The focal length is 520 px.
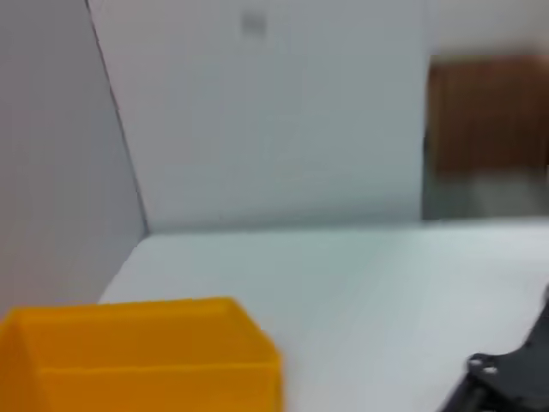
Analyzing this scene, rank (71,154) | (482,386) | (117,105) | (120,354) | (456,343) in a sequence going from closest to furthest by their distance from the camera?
(482,386) < (120,354) < (456,343) < (71,154) < (117,105)

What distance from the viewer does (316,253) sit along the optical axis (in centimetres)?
63.9

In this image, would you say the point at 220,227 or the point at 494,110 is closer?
the point at 220,227

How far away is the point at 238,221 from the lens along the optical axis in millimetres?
770

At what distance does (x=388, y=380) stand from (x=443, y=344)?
68 millimetres

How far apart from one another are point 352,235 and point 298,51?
237mm

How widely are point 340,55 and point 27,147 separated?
37.0 centimetres

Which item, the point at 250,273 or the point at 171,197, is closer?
the point at 250,273

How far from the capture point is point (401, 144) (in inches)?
27.25

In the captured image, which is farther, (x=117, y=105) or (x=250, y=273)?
(x=117, y=105)

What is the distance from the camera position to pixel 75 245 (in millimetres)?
585

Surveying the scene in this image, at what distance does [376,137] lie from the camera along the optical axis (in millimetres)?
691

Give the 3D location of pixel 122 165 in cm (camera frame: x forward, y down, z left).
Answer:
(70.7, -5.9, 19.8)

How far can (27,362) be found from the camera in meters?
0.42

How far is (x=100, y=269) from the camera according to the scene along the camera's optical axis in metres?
0.63

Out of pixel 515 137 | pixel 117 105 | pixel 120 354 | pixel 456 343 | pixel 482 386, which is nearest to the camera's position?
pixel 482 386

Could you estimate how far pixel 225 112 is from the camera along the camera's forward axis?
0.69 metres

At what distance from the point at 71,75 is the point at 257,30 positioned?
0.734 feet

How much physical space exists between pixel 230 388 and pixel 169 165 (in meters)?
0.39

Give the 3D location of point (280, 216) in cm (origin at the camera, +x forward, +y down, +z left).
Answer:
(75.8, 1.2, -1.8)

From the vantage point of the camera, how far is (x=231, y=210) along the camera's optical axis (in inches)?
30.00

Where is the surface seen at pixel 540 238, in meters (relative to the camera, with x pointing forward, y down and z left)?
(0.598, 0.034, -0.308)

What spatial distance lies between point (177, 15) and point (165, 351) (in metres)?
0.41
